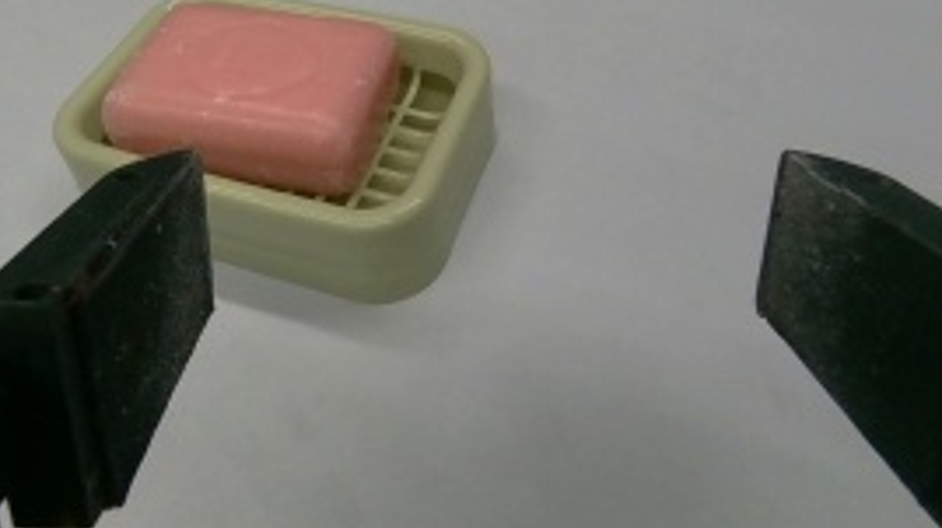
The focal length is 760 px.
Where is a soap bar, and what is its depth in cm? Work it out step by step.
Location: (257, 85)
Edges: (128, 65), (382, 116)
Size in the image = √((382 − 128)² + (116 − 65)²) = 259 px
Real size ≈ 7.6 cm
Distance from the camera = focal length × real size ÷ size in the image = 760 × 7.6 ÷ 259 = 22.3 cm
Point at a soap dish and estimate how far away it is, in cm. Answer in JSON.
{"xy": [358, 246], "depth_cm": 19.9}
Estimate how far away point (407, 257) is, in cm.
20.5
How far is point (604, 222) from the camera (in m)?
0.229
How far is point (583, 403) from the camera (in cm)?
19.3
